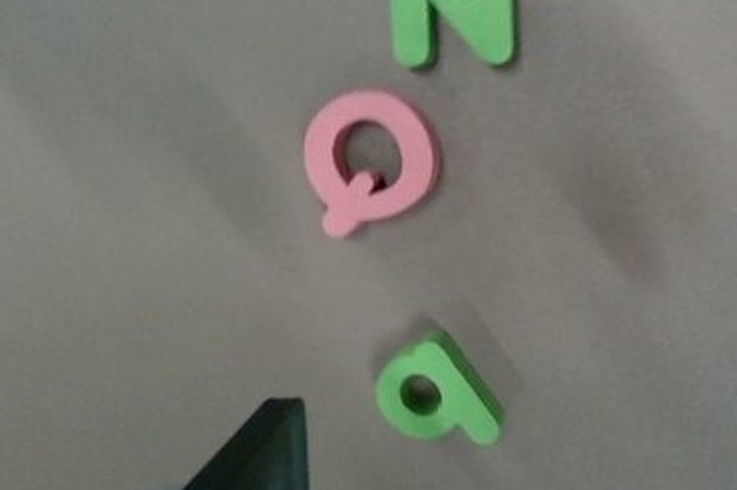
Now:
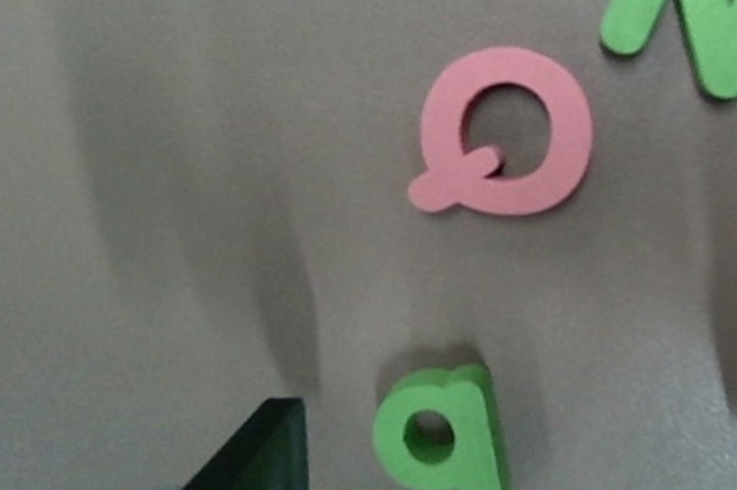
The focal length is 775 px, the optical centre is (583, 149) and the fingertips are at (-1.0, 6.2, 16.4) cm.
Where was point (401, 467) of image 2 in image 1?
[407, 423]
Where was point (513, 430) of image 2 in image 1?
[484, 366]
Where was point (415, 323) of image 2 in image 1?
[376, 314]
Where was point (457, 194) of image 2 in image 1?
[357, 214]
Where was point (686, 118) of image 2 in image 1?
[489, 88]
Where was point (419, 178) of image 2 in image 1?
[326, 215]
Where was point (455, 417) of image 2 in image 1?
[431, 372]
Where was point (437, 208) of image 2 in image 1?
[348, 230]
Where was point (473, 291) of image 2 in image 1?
[407, 278]
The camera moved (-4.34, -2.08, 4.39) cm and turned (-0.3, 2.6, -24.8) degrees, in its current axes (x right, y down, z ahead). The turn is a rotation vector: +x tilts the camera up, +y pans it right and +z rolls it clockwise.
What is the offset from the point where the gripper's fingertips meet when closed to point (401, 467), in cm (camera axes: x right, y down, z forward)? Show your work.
Same point in image 1: (407, 423)
Lens distortion: small
Without the rotation = (407, 423) rotated by (0.3, -2.6, 24.8) degrees = (271, 315)
Parallax in y = 315 - 467 = -152 px
Pixels from centre = 315 - 149 = 166 px
Depth = (focal length * move down - pixels from centre * move ahead) / parallax = (775 * (-2.08) - 166 * 4.39) / (-152) = (-1612 - 728.74) / (-152) = -2340.74 / (-152) = 15.4 cm
Right of the camera = (x - centre x) * depth / focal length = (401 - 583) * 15.4 / 775 = -3.6 cm
Down from the camera = (y - centre y) * depth / focal length = (467 - 149) * 15.4 / 775 = 6.3 cm
Offset = (right, down, depth) - fingertips = (-3.6, 6.3, 15.4) - (-1.0, 6.2, 16.4) = (-2.6, 0.1, -1.0) cm
Between the fingers? maybe
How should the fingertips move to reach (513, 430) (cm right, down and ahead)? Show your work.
Same point in image 1: (484, 366)
Lens distortion: small
Without the rotation = (484, 366) rotated by (0.3, -2.6, 24.8) degrees = (367, 294)
Parallax in x = 367 - 513 = -146 px
Pixels from centre = 367 - 583 = -216 px
Depth = (focal length * move right - pixels from centre * move ahead) / parallax = (775 * (-4.34) - (-216) * 4.39) / (-146) = (-3363.5 - (-948.24)) / (-146) = -2415.26 / (-146) = 16.5 cm
Right of the camera = (x - centre x) * depth / focal length = (513 - 583) * 16.5 / 775 = -1.5 cm
Down from the camera = (y - centre y) * depth / focal length = (430 - 149) * 16.5 / 775 = 6.0 cm
Offset = (right, down, depth) - fingertips = (-1.5, 6.0, 16.5) - (-1.0, 6.2, 16.4) = (-0.5, -0.2, 0.1) cm
Between the fingers? yes
